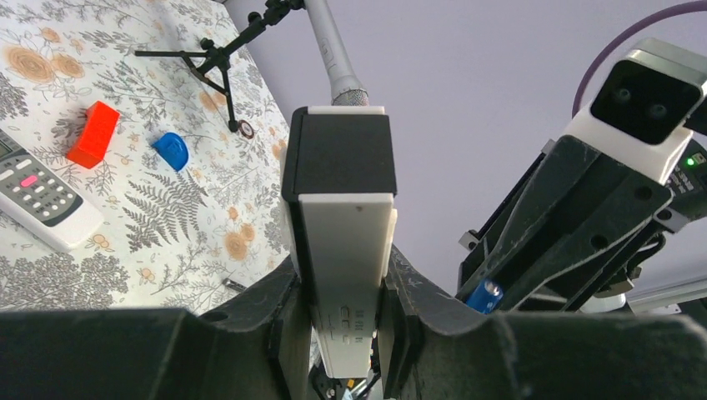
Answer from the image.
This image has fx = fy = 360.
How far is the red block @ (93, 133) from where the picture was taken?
Around 0.383 m.
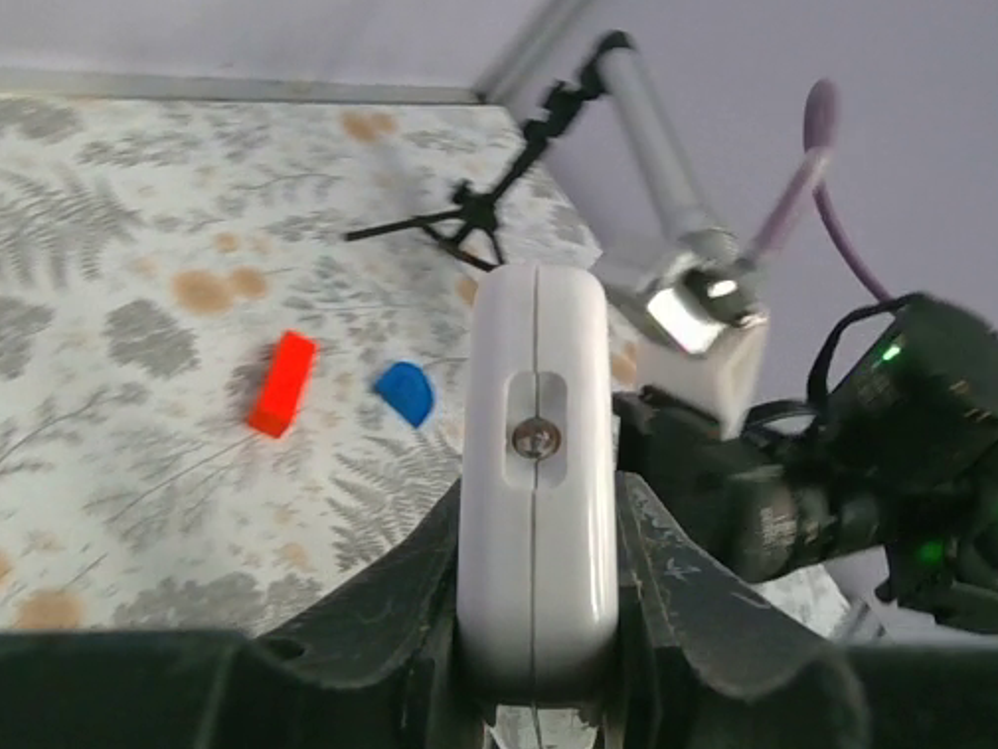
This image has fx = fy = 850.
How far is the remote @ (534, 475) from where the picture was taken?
Around 0.097 m.
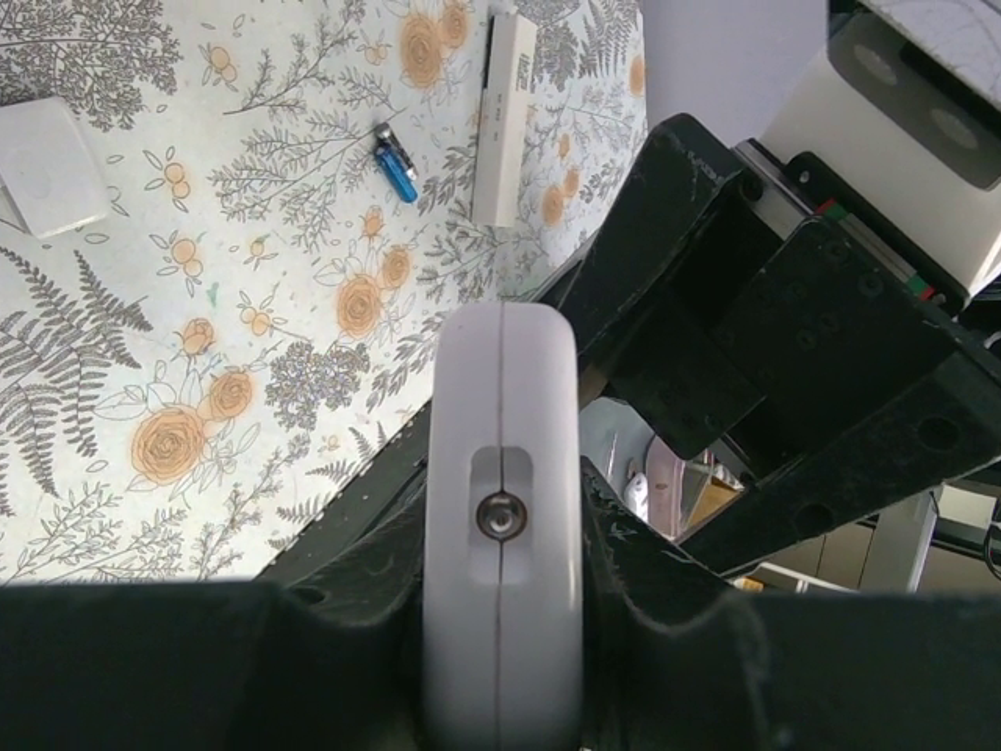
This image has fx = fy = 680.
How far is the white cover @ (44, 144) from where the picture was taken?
Around 0.264 m.
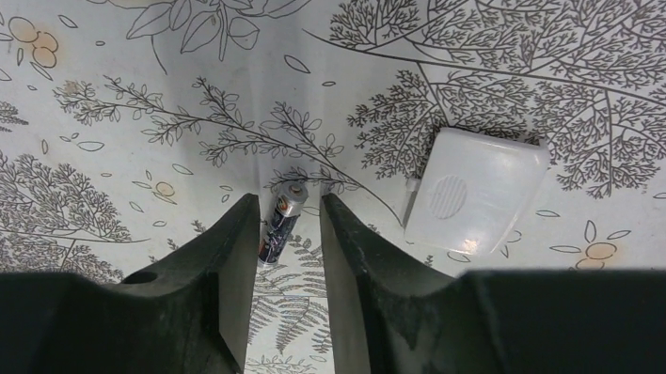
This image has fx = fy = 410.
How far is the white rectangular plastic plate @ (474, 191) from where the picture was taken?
Around 0.131 m.
